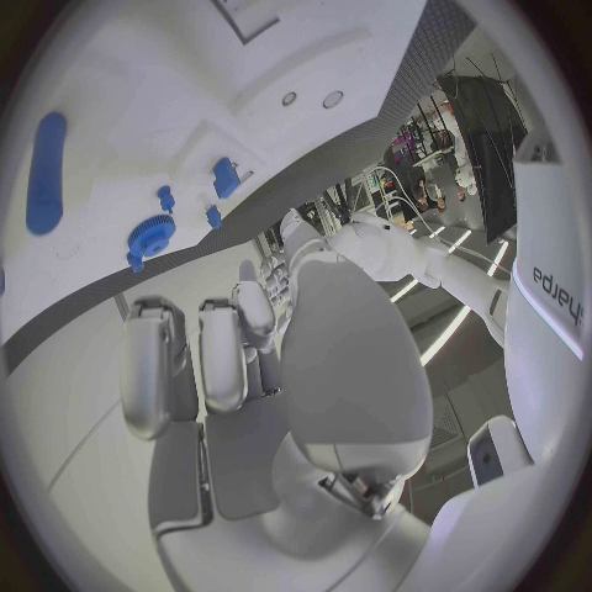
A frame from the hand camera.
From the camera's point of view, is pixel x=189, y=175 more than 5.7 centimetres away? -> Yes.
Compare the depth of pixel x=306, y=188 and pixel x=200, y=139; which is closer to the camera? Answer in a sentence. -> Pixel x=200, y=139 is in front.
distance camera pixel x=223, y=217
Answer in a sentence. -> The camera is 29.8 centimetres from pixel x=223, y=217.
